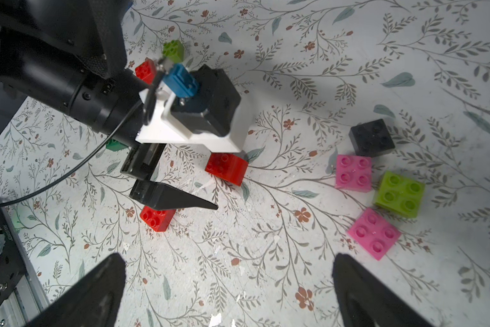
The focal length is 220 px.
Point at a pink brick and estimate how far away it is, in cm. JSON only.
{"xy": [373, 232], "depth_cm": 19.9}
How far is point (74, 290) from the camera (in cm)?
7.2
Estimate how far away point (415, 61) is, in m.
0.25
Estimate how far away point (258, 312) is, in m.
0.23
